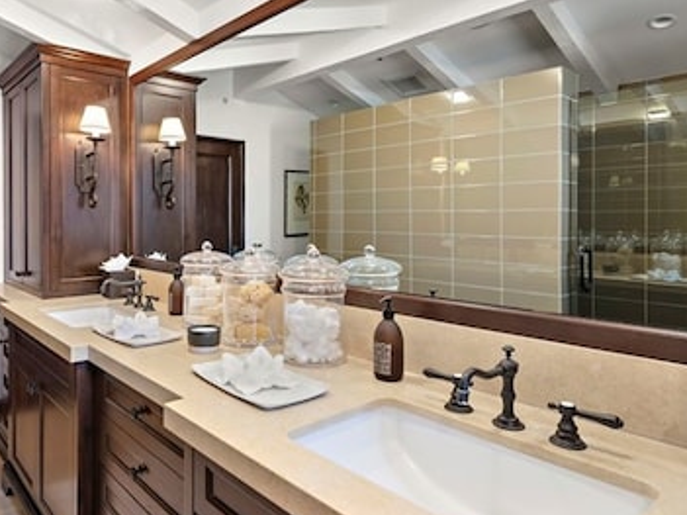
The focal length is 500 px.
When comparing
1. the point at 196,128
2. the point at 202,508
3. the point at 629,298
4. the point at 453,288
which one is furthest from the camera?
the point at 196,128

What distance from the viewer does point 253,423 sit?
1.04 m

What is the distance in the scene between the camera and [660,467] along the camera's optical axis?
99cm

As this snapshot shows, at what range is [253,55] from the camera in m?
2.19

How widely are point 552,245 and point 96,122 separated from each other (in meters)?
2.26

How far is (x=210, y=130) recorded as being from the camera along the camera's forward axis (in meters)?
2.38

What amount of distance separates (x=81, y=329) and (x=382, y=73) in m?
1.49

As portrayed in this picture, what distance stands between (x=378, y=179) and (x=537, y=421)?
1.08 m

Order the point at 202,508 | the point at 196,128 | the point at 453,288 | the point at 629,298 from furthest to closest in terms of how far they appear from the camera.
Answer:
the point at 196,128, the point at 453,288, the point at 629,298, the point at 202,508

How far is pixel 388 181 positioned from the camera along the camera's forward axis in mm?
1955

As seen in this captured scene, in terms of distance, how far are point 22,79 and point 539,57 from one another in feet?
9.18

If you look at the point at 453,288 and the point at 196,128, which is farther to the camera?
the point at 196,128

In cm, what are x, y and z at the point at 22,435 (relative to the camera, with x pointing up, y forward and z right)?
(-78, 202, -142)

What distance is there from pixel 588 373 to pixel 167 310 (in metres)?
1.73

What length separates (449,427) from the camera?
1.14m

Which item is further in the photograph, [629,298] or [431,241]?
[431,241]

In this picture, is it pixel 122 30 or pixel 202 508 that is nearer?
pixel 202 508

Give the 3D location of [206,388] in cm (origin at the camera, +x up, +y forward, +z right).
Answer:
(-33, 123, -35)

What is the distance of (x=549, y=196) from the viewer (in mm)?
1551

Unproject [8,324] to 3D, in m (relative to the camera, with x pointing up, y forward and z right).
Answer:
(-0.33, 2.20, -1.64)

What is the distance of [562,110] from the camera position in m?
1.48

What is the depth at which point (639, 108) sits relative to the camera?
1.32 m

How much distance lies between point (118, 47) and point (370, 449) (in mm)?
2653
